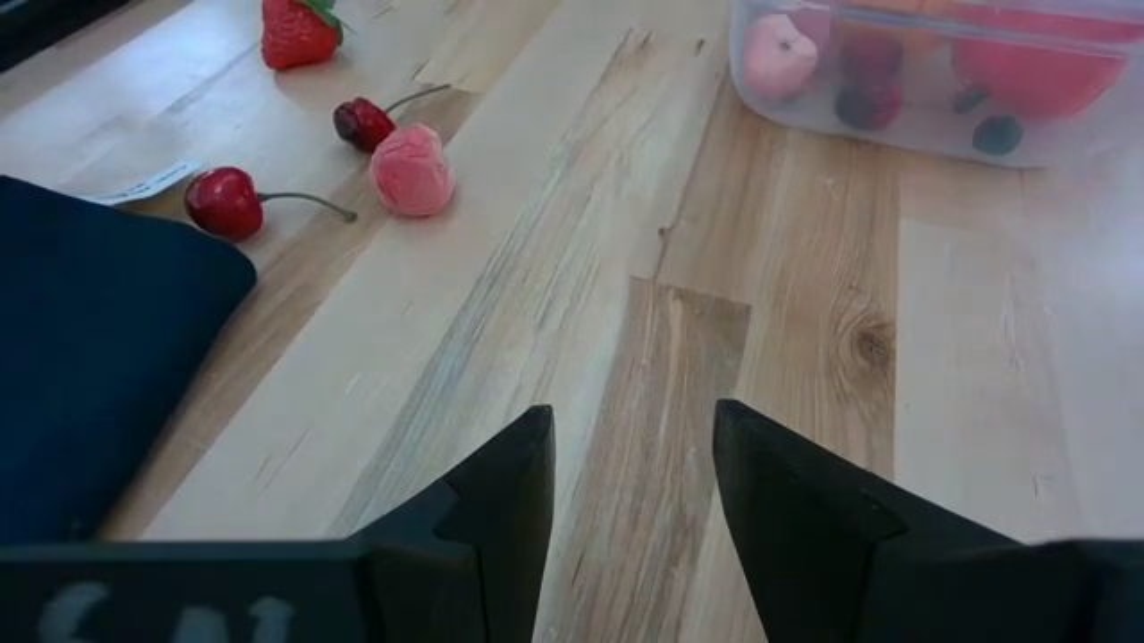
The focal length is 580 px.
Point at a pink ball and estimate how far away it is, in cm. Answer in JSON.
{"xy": [412, 172], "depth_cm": 19.7}
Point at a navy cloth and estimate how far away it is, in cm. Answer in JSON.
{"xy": [126, 286], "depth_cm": 16.8}
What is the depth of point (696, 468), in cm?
15.1
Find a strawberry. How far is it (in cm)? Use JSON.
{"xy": [292, 27], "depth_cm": 25.7}
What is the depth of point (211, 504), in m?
0.145
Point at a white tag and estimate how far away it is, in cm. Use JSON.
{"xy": [136, 190], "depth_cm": 20.8}
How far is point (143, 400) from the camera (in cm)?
15.3
